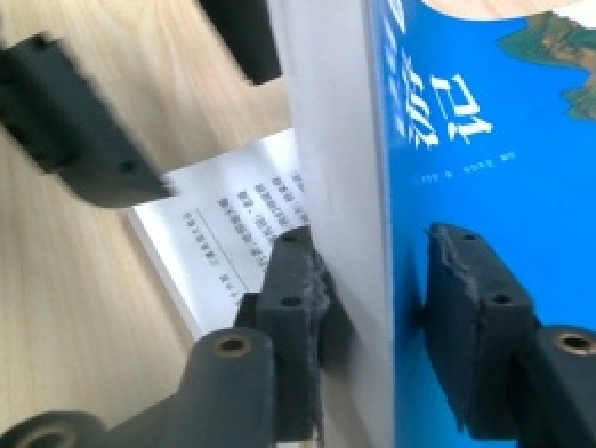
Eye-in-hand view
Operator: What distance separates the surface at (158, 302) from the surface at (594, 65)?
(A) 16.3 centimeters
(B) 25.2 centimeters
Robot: (B)
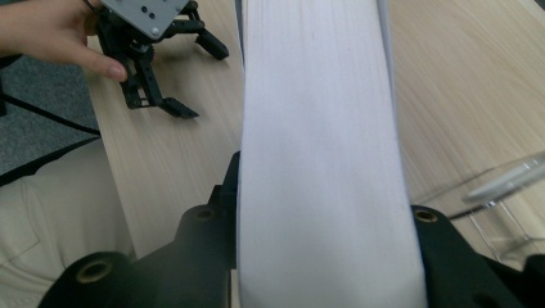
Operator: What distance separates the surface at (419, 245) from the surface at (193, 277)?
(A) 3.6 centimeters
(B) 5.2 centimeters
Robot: (B)
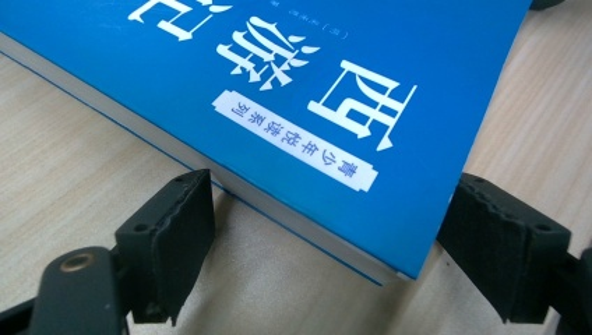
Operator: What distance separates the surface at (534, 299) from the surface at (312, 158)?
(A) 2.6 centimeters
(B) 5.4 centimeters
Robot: (B)
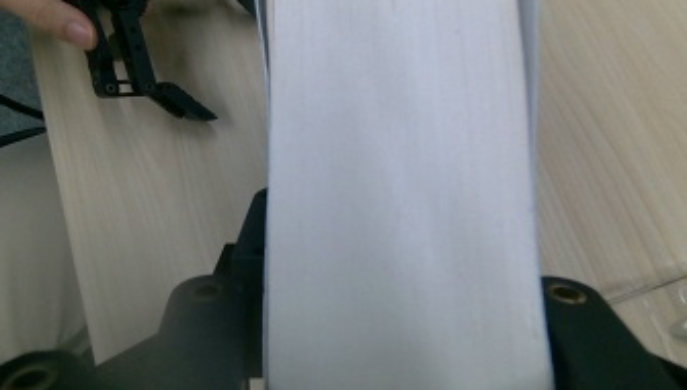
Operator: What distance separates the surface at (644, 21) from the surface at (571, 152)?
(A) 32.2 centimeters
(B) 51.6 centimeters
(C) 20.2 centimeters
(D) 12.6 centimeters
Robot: (D)
